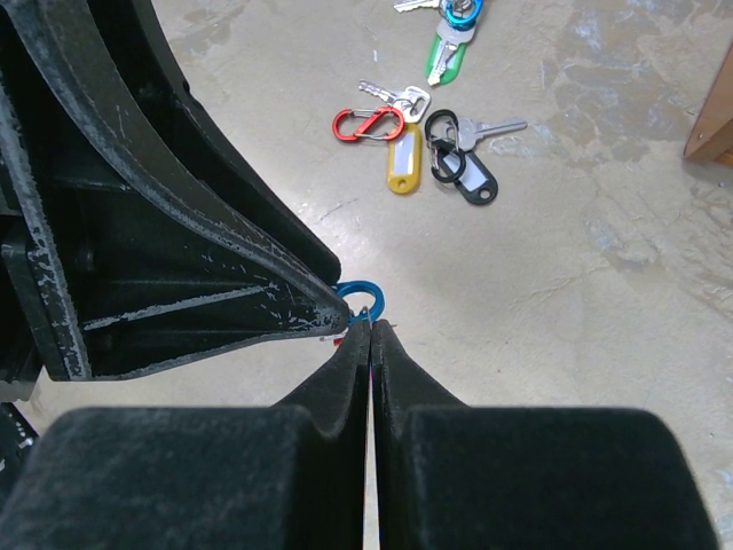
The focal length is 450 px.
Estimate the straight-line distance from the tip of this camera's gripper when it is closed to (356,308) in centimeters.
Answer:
14.5

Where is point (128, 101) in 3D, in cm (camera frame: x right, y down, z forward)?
(-4.9, -3.6, 8.9)

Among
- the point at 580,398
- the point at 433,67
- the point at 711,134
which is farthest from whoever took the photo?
the point at 433,67

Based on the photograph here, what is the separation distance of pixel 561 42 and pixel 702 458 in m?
0.26

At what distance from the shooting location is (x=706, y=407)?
24.3 centimetres

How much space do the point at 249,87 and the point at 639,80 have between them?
26.5 cm

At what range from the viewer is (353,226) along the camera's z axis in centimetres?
30.3

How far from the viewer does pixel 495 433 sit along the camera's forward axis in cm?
3.3

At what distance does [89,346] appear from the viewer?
11.6cm

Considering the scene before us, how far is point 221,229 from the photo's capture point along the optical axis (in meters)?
0.11

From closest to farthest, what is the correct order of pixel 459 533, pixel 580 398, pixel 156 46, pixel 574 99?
pixel 459 533
pixel 156 46
pixel 580 398
pixel 574 99

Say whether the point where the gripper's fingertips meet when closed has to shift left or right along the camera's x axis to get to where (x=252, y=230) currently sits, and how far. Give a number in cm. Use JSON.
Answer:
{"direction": "left", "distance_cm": 3.2}

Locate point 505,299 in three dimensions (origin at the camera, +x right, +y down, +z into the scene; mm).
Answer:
(80, 11, 274)

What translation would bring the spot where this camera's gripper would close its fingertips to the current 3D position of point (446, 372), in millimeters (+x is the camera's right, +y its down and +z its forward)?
(45, 41, 127)

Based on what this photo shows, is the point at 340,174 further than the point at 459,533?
Yes

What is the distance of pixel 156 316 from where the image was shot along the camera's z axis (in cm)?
13.0

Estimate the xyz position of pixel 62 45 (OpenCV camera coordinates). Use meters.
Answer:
(-0.048, -0.036, 0.069)

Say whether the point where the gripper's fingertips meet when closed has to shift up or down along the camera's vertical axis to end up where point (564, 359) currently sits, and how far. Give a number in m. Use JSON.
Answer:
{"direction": "down", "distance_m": 0.030}

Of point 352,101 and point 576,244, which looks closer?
point 576,244

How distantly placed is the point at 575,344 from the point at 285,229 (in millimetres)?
193

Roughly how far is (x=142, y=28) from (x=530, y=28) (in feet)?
0.87

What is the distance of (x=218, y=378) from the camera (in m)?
0.31

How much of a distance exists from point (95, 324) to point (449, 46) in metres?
0.28

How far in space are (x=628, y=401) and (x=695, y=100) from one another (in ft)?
0.60

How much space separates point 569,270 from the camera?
26.8 centimetres

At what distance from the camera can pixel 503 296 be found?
0.28 m
